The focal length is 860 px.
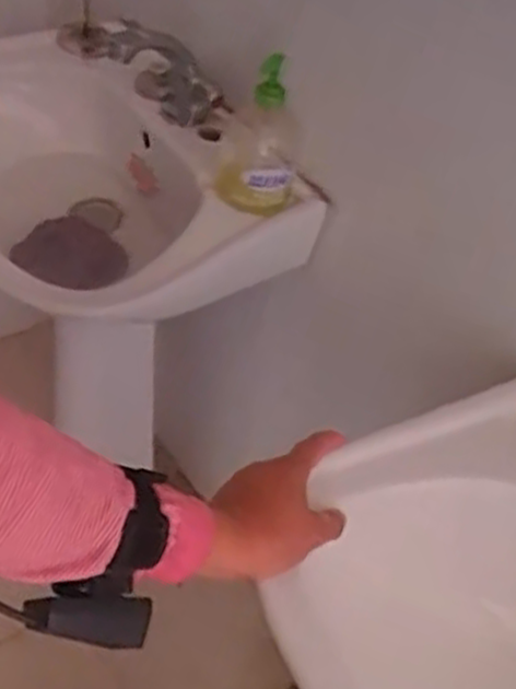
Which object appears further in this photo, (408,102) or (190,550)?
(408,102)

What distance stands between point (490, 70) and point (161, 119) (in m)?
0.47

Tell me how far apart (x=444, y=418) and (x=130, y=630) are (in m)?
0.34

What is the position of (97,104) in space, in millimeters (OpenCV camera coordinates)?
(-201, -301, 1068)

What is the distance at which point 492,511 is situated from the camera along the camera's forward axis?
69.6 centimetres

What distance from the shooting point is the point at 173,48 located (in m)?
0.97

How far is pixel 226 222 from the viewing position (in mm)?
931

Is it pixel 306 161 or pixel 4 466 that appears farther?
pixel 306 161

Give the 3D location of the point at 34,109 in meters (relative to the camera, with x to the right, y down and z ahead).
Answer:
(-0.280, -0.293, 1.061)

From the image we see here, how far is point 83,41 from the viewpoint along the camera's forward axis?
3.638 feet

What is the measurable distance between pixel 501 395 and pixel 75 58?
68.3 centimetres

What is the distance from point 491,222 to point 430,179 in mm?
69

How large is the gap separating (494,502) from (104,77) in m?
0.69

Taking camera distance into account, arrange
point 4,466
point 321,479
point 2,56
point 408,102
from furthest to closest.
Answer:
point 2,56
point 408,102
point 321,479
point 4,466

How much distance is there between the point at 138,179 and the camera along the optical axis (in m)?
1.07

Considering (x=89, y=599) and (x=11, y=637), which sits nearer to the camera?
(x=89, y=599)

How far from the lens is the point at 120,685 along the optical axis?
1.31 m

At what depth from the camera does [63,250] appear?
3.244ft

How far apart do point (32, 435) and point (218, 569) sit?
0.620 feet

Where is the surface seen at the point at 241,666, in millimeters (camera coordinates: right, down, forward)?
(-27, 497, 1330)

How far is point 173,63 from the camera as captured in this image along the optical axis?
0.99 metres

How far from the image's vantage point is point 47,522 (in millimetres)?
437

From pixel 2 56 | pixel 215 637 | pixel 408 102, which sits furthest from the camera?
pixel 215 637
